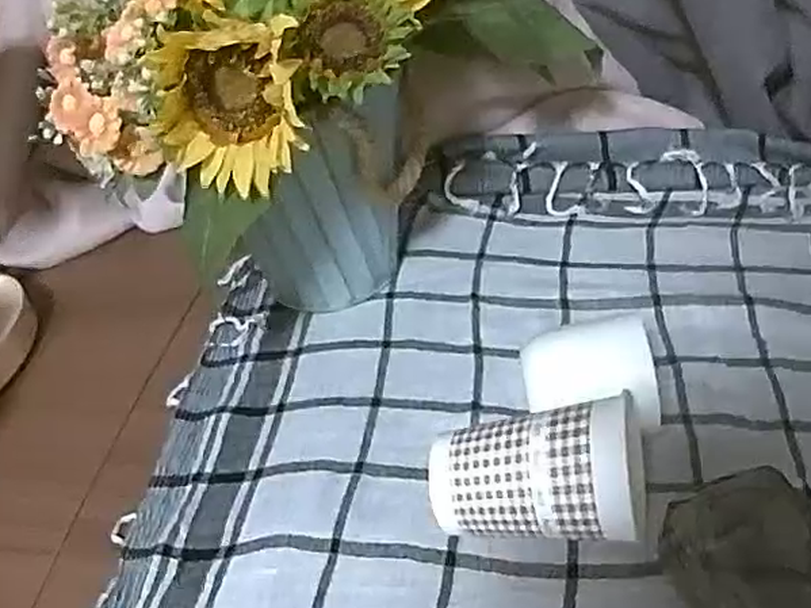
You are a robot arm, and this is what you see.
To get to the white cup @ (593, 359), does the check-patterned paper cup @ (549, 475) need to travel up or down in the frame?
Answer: up
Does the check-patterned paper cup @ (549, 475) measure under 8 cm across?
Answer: yep
